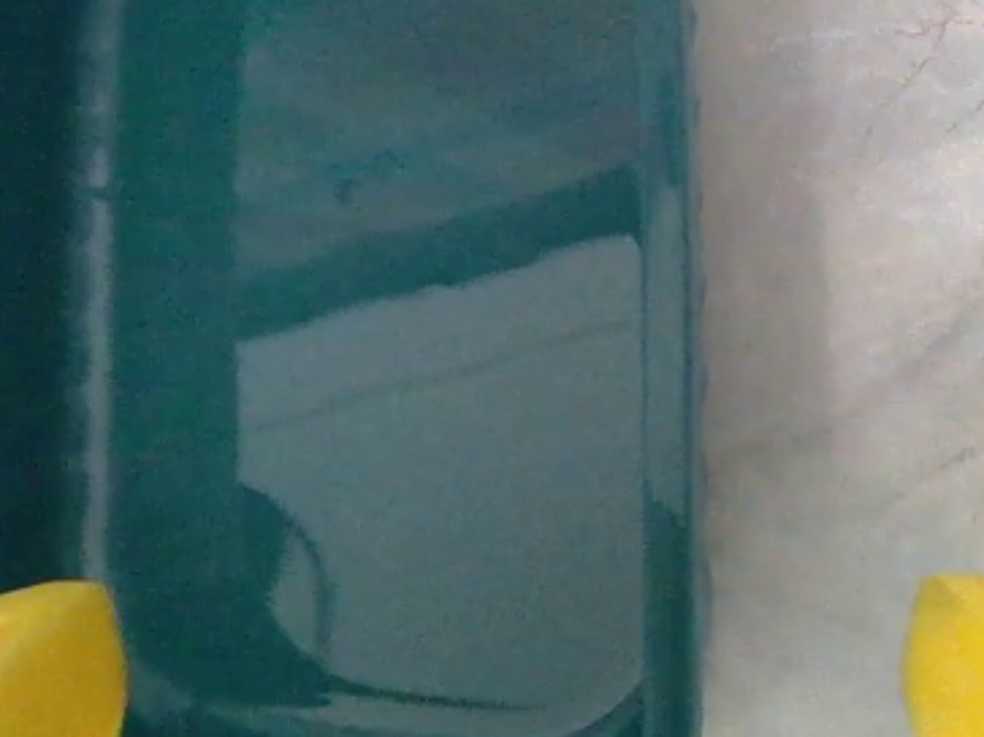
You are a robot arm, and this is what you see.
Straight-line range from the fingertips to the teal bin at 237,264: six inches.
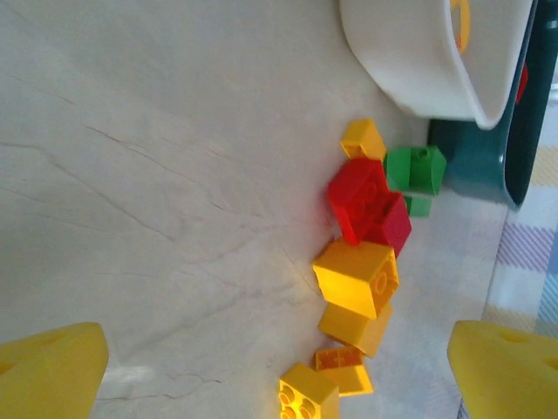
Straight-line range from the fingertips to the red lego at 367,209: six inches.
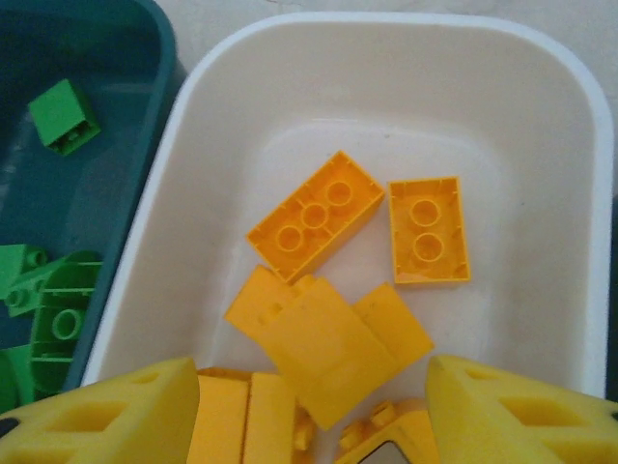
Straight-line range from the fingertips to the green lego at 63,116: nine inches.
